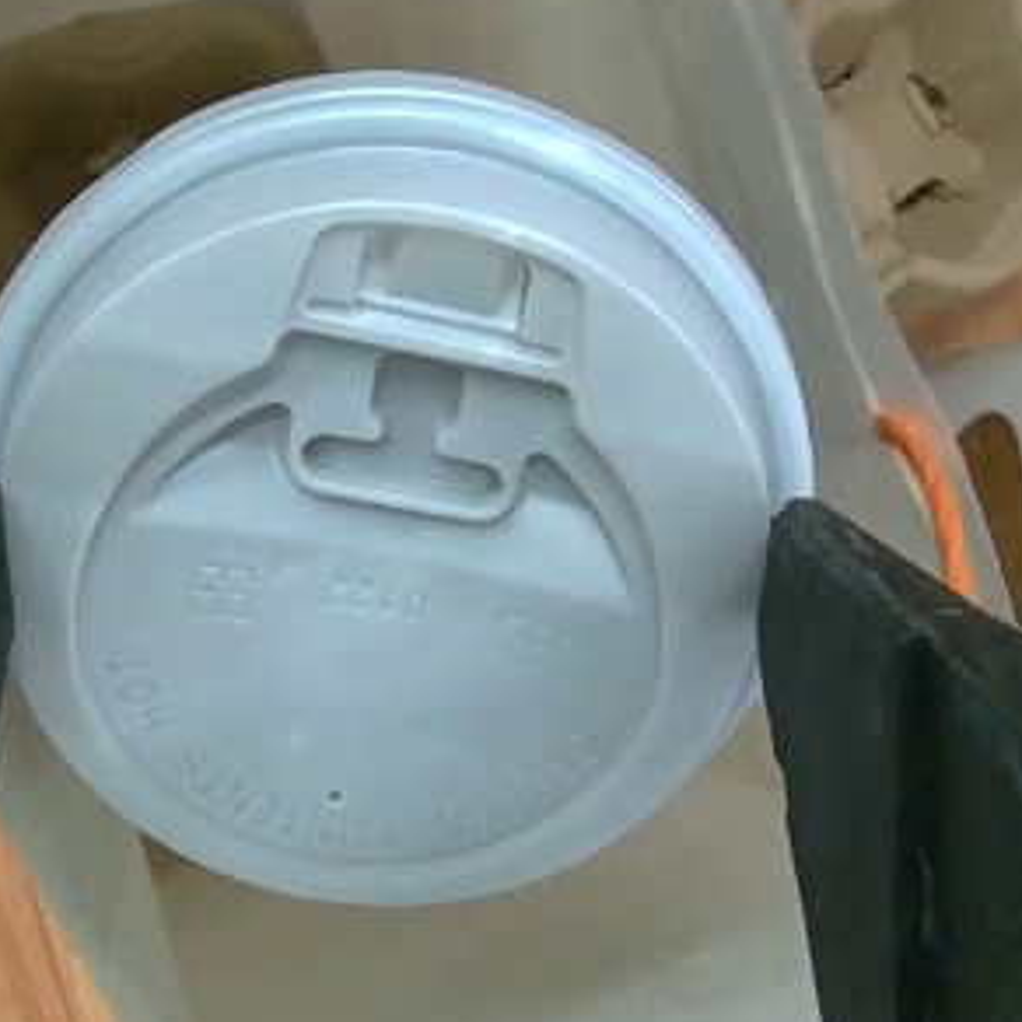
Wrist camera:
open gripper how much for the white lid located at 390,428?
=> approximately 7.7 cm
